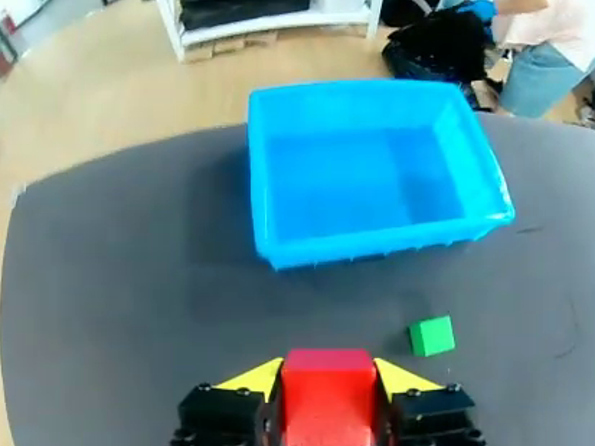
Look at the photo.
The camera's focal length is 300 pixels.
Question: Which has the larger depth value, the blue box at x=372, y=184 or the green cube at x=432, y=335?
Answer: The blue box

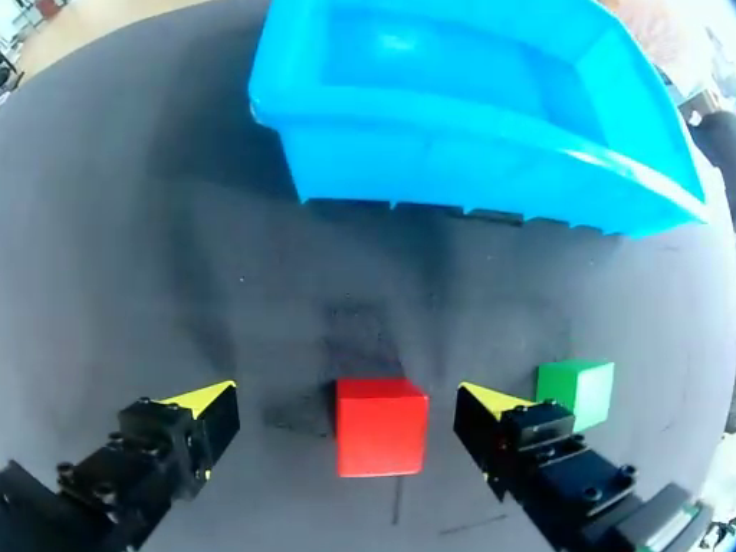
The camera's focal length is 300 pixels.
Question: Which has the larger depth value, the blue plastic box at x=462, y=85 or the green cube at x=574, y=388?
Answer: The blue plastic box

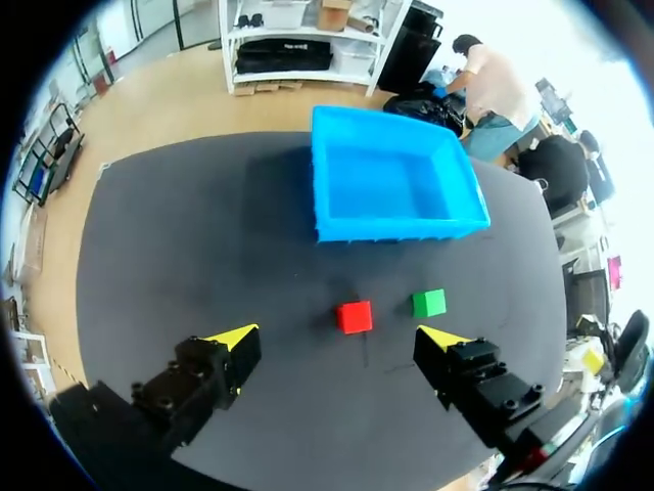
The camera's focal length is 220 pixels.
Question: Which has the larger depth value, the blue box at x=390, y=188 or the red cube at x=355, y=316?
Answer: The blue box

